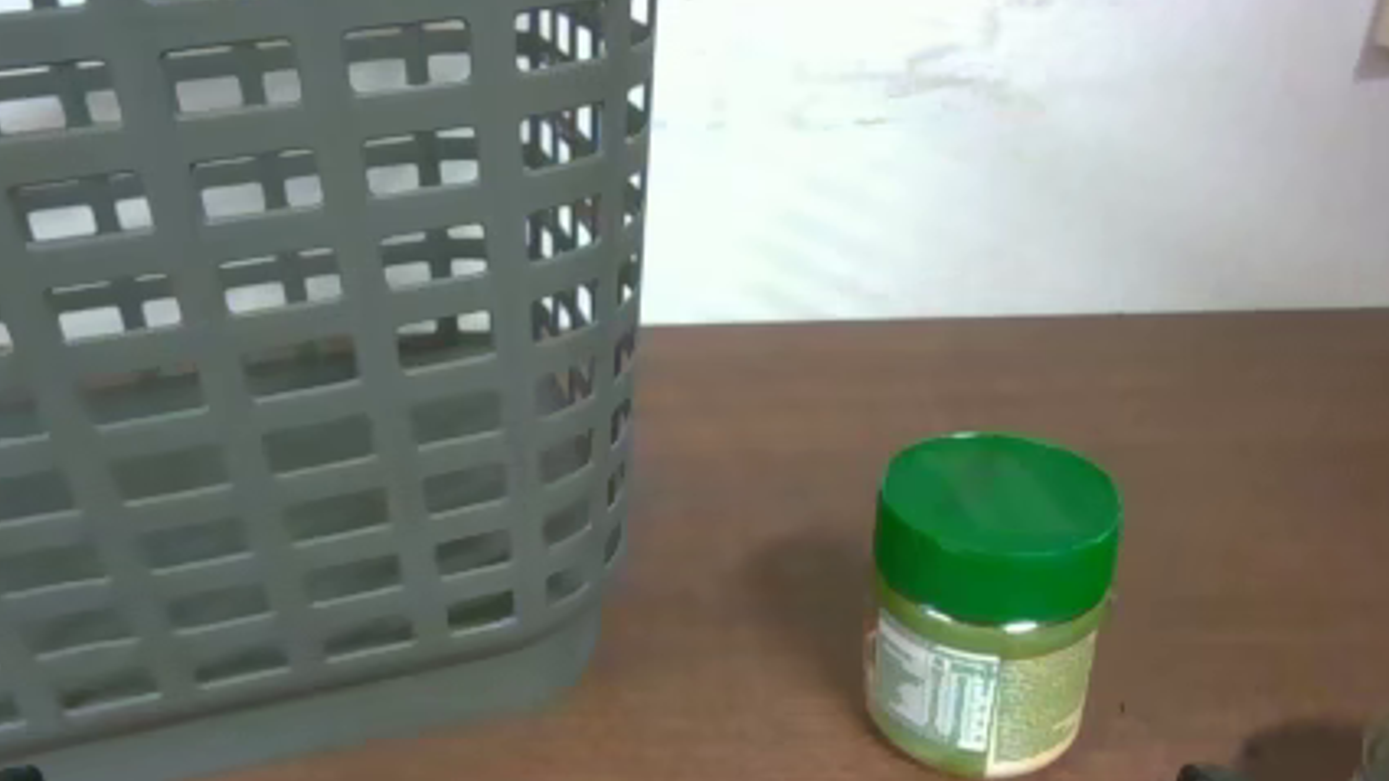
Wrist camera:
### If I push the jar from its right side, will it move toward the centre or away from the centre of the photo?
toward the centre

### Which side edge, right or left, would the jar leave the frame through if it took the shortest horizontal path out?
right

